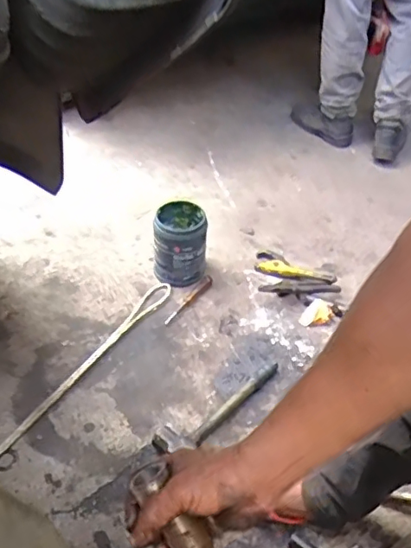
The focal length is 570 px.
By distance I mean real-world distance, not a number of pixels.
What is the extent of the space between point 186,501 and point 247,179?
56.43 inches

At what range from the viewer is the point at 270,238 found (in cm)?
157.6

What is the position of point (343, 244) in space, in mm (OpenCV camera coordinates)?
(384, -82, 1589)

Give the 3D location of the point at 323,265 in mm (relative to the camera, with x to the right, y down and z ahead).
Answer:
(313, -21, 1518)

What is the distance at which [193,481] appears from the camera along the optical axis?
0.461m

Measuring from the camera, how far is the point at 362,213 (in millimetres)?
1685

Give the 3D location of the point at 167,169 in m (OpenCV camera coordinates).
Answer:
(-0.118, -0.320, 1.759)

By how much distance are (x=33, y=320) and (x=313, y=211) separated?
85.5cm

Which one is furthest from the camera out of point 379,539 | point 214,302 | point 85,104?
point 214,302

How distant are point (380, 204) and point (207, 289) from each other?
2.092ft

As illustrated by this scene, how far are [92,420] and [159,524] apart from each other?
724 mm

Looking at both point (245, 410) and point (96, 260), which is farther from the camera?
point (96, 260)

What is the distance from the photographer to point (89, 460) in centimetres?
107.7

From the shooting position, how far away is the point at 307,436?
1.423ft

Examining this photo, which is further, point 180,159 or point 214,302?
point 180,159

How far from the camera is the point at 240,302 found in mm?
1393

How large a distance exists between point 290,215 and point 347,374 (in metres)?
1.278

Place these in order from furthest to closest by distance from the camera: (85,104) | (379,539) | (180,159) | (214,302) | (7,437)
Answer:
(180,159), (214,302), (7,437), (379,539), (85,104)

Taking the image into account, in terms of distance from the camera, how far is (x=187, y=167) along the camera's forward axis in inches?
69.86

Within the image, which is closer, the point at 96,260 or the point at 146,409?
the point at 146,409

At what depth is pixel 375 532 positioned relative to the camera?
3.294 ft

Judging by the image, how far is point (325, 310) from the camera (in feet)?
4.478

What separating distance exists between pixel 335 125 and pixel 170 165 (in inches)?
21.53
